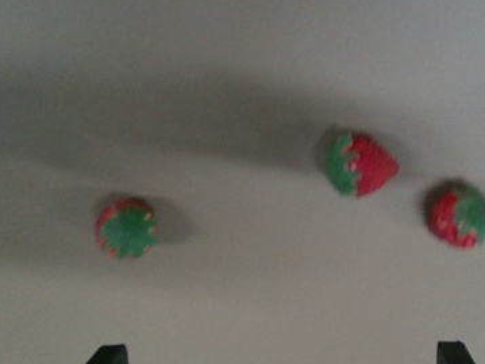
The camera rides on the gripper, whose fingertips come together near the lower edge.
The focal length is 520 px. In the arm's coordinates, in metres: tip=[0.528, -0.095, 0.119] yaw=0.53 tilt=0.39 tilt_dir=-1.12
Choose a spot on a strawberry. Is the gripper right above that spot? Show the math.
Strawberry: at (361, 165)
Spot straight below the gripper: (301, 163)
Offset right in the image ≈ 0.030 m
Offset up in the image ≈ 0.006 m
Image right, in the arm's axes = (cos(yaw), sin(yaw)) = (cos(0.53), sin(0.53)) = (0.863, 0.506)
Image up, in the arm's axes = (-sin(yaw), cos(yaw)) = (-0.506, 0.863)
Move = offset right × image right + offset up × image up = 0.030 × (0.863, 0.506) + 0.006 × (-0.506, 0.863) = (0.023, 0.020) m
New position = tip + move = (0.528, -0.095) + (0.023, 0.020) = (0.551, -0.075) m
Length of the move = √(0.023² + 0.020²) = 0.030 m
Lined up (within 0.02 m)? 0.030 ≥ 0.02, so no
